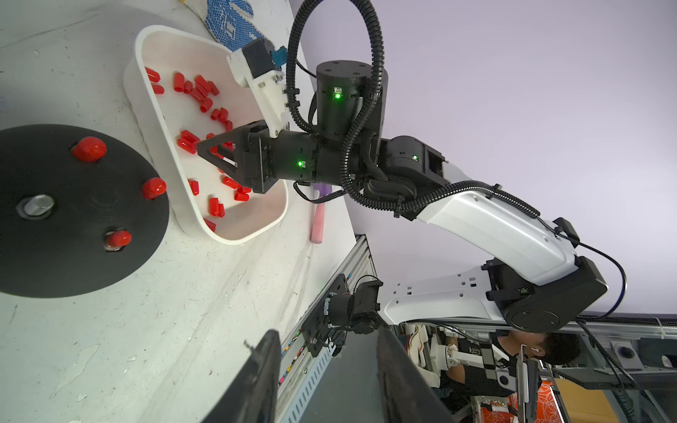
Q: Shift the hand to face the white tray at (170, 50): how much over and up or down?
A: left: 0.203 metres; up: 0.119 metres
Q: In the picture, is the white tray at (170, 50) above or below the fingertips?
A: above
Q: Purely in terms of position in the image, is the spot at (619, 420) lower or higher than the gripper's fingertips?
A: lower
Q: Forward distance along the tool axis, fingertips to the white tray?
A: 0.286 metres
